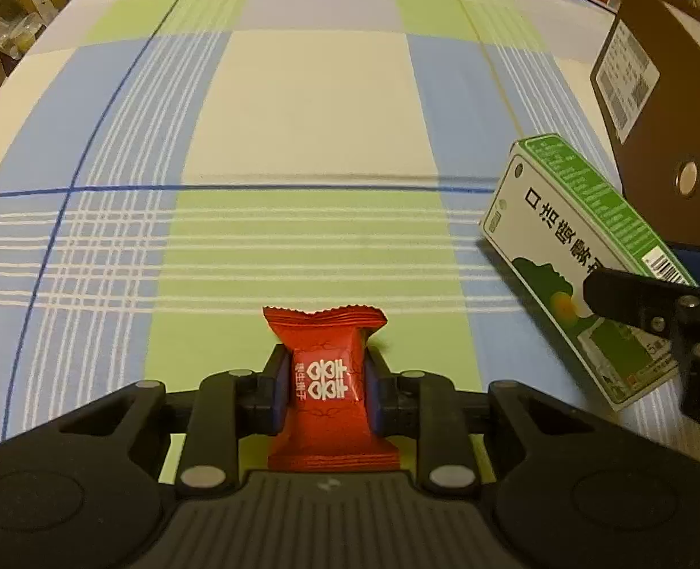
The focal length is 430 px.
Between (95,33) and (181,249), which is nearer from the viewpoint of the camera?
(181,249)

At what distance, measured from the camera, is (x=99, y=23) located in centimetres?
29.7

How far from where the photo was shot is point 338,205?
0.219 m

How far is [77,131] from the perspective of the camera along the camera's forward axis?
23.0cm

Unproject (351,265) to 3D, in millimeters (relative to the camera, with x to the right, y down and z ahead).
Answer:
(1, -9, 203)

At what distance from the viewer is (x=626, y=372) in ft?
0.479

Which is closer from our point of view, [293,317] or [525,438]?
[525,438]

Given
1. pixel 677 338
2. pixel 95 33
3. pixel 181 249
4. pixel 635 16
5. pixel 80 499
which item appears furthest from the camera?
pixel 95 33

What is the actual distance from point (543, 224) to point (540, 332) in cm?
5.8

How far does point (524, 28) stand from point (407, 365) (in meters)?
0.369

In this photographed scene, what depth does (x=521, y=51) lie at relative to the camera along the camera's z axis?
323 millimetres

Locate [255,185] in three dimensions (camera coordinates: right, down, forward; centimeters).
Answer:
(-5.1, -5.3, 22.1)

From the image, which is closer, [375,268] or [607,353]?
[607,353]

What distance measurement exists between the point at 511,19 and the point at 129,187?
39.3 centimetres

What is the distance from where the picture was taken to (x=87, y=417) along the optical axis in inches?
2.99

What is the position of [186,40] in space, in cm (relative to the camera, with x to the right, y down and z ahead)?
(-13.1, -19.5, 28.5)

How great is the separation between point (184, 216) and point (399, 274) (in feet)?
0.371

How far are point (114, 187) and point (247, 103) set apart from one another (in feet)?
0.331

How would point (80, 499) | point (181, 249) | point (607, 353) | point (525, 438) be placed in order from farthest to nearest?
point (181, 249) → point (607, 353) → point (525, 438) → point (80, 499)

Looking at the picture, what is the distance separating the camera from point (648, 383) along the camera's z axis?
0.137 m

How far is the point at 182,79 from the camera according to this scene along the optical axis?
0.260 m

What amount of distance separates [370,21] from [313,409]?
0.324m

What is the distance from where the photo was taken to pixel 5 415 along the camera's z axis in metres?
0.145
